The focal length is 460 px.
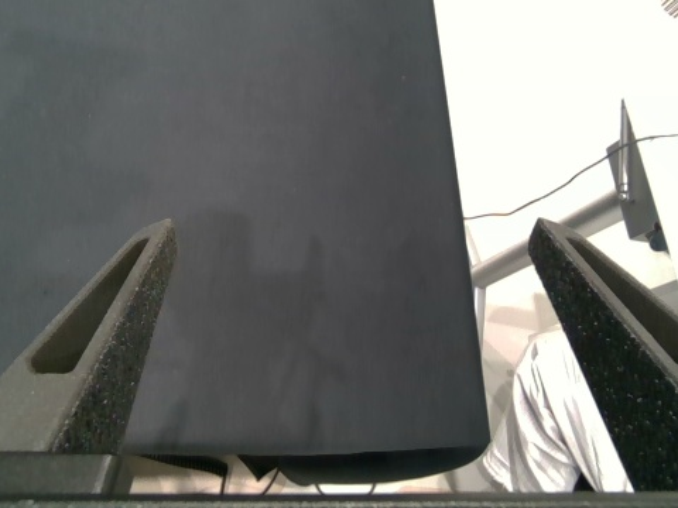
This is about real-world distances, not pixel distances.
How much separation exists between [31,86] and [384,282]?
355 mm

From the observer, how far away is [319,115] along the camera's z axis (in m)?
0.465

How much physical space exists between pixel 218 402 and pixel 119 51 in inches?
13.18

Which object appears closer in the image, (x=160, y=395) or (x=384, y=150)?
(x=160, y=395)

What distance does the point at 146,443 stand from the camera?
1.030 feet

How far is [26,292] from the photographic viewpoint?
12.70 inches

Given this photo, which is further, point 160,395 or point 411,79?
point 411,79

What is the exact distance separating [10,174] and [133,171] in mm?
93

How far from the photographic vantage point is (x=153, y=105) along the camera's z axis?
0.410 meters

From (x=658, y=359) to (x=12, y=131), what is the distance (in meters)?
0.445

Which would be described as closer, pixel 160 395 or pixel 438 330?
pixel 160 395

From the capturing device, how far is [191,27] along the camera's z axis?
17.89 inches

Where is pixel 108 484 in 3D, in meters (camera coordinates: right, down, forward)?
(-0.030, 0.030, 0.057)

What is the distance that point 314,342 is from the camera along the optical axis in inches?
15.02

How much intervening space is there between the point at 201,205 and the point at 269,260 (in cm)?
7.6

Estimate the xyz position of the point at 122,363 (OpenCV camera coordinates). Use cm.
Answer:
(-4.2, 2.1, 8.7)

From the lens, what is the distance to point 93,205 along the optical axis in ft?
1.184

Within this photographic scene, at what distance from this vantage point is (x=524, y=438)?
0.804 metres

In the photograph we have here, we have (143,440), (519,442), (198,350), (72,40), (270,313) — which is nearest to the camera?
(143,440)

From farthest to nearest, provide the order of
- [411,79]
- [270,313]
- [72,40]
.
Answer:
[411,79] > [72,40] > [270,313]

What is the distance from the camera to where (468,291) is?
0.448 m

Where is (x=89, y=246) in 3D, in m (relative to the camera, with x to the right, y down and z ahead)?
(-0.197, -0.006, 0.349)

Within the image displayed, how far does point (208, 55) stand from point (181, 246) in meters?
0.205
